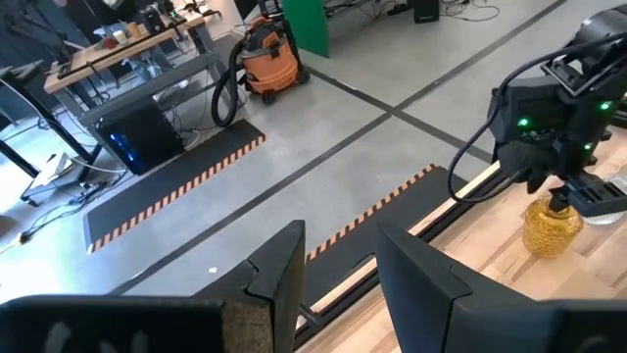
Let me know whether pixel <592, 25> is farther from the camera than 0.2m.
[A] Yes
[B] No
A
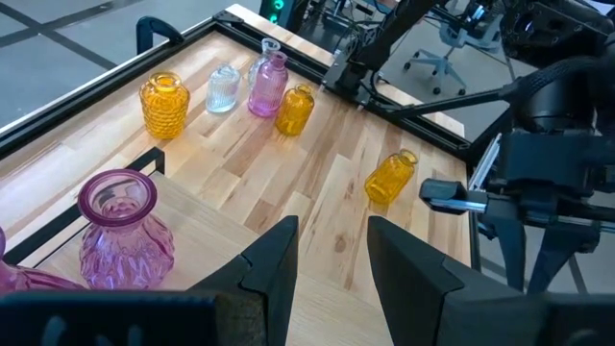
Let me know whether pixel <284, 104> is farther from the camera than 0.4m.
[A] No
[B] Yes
B
